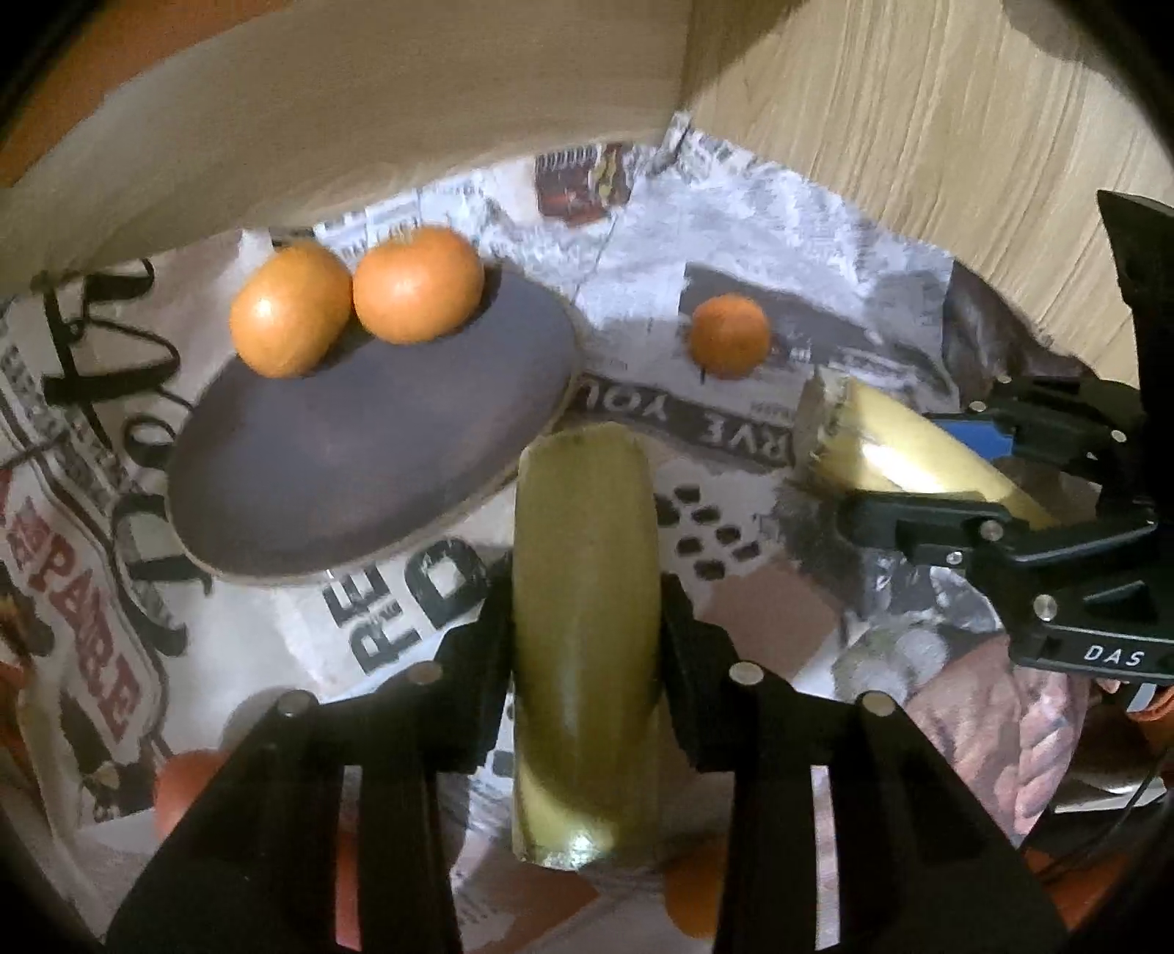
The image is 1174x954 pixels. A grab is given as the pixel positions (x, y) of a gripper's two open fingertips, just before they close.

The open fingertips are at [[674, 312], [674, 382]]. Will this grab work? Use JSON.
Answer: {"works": false, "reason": "slips"}

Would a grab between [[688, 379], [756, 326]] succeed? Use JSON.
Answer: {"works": true}

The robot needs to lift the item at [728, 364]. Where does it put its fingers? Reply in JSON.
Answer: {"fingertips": [[643, 357], [798, 348]]}

